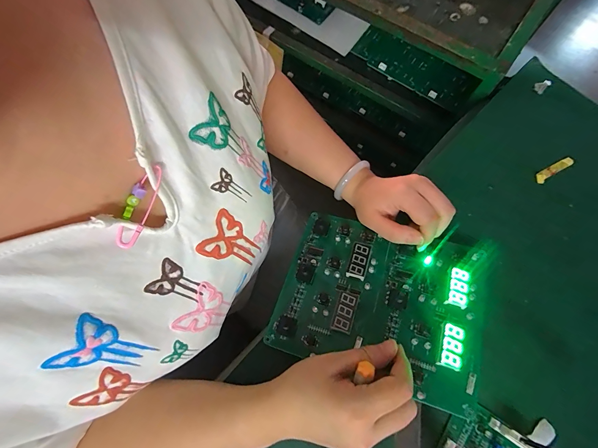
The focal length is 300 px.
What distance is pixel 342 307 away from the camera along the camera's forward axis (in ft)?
1.019

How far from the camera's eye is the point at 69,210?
0.570 ft

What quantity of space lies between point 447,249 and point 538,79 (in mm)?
281

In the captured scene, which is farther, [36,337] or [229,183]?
[229,183]

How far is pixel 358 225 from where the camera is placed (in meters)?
0.368

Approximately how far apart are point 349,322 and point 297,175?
35.5 cm

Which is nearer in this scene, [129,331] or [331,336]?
[129,331]

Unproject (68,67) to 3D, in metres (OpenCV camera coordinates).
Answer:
(-0.119, -0.081, 0.157)

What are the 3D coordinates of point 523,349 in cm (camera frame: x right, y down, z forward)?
(23.8, 13.3, 32.1)

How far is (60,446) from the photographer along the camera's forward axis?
251 mm

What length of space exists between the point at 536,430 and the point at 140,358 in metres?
0.372

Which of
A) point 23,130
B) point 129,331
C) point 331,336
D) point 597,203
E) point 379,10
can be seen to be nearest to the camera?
point 23,130

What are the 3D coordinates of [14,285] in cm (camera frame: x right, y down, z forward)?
(-15.4, 3.3, 16.5)

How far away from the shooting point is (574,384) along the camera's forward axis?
30.9cm

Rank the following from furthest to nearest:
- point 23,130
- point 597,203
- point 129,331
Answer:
point 597,203, point 129,331, point 23,130

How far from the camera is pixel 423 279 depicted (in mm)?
325

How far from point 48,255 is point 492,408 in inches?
15.74

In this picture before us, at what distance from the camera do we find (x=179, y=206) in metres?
0.223

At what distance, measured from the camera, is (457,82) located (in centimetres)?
52.6

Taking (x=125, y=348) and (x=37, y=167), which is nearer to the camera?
(x=37, y=167)

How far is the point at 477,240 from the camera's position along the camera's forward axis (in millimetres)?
349

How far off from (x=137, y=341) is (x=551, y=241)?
43.7 centimetres

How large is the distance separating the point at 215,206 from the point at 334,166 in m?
0.192
